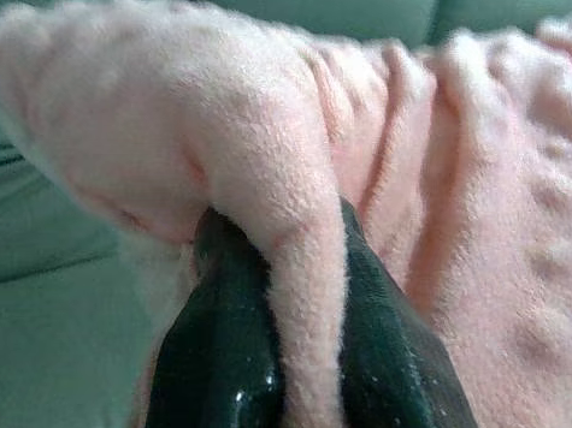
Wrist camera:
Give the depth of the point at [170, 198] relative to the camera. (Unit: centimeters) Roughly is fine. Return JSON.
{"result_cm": 10}

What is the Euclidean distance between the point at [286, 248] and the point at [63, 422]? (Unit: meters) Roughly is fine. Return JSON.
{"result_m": 0.48}

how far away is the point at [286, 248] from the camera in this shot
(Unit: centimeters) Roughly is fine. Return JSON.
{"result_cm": 6}

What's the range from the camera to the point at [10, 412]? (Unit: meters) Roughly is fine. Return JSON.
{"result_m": 0.45}

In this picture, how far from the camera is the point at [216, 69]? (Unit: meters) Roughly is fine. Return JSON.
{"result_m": 0.08}

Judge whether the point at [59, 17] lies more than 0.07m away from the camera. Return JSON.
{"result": true}

